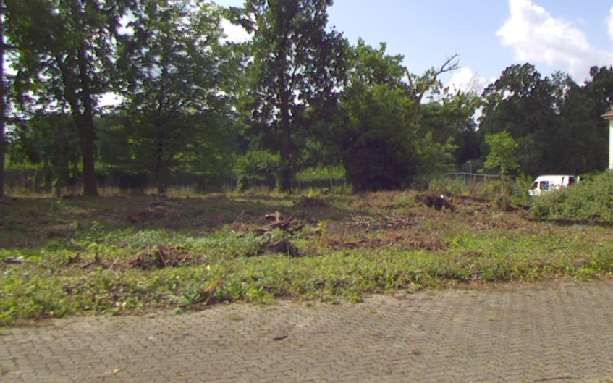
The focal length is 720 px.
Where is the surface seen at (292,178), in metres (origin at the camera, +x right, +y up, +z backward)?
(-1.41, 1.27, -72.10)

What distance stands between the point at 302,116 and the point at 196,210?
3575 centimetres

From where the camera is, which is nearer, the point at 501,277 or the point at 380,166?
the point at 501,277

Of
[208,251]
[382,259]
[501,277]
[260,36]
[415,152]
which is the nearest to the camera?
[501,277]

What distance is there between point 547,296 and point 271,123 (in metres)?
55.5

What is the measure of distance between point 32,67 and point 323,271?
3974cm

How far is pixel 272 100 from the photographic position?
62.1 metres

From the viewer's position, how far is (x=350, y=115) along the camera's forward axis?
67.2m

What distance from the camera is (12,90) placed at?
44.9 meters

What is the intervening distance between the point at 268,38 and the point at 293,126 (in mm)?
7604

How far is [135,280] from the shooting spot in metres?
9.11

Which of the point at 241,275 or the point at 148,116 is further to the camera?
the point at 148,116

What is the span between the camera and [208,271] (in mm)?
10309

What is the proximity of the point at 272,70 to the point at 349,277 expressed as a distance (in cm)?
5185

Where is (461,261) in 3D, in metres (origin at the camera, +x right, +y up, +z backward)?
(2.54, -1.10, -11.76)

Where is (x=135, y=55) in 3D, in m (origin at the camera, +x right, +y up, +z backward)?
(-11.49, 8.80, -48.49)

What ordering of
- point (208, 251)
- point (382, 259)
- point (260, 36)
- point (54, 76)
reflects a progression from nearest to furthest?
point (382, 259)
point (208, 251)
point (54, 76)
point (260, 36)

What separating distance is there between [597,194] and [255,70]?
31948 millimetres

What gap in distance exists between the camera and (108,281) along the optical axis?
9.02 meters

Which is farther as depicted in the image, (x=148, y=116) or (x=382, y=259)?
(x=148, y=116)

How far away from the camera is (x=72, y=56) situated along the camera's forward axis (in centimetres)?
4890

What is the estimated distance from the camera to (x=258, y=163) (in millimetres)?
60809

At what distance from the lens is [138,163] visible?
50201 millimetres
